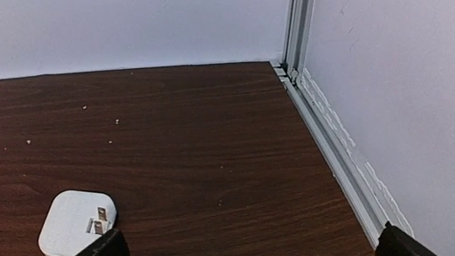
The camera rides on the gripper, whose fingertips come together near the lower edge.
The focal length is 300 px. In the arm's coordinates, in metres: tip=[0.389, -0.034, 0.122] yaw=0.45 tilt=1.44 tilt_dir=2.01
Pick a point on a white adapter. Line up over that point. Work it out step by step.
White adapter: at (77, 225)
Where the gripper would land: below the image
Gap right in the image ≈ -0.129 m
Gap up in the image ≈ 0.055 m
Image right, in the arm's axes = (cos(yaw), sin(yaw)) = (cos(0.45), sin(0.45)) = (0.900, 0.435)
Image up, in the arm's axes = (-sin(yaw), cos(yaw)) = (-0.435, 0.900)
Move = gap right × image right + gap up × image up = -0.129 × (0.900, 0.435) + 0.055 × (-0.435, 0.900) = (-0.140, -0.007) m
Target = tip + move = (0.389, -0.034) + (-0.140, -0.007) = (0.249, -0.041) m
Distance to move = √((-0.140)² + (-0.007)²) = 0.140 m
Already lined up (within 0.02 m)? 0.140 ≥ 0.02, so no
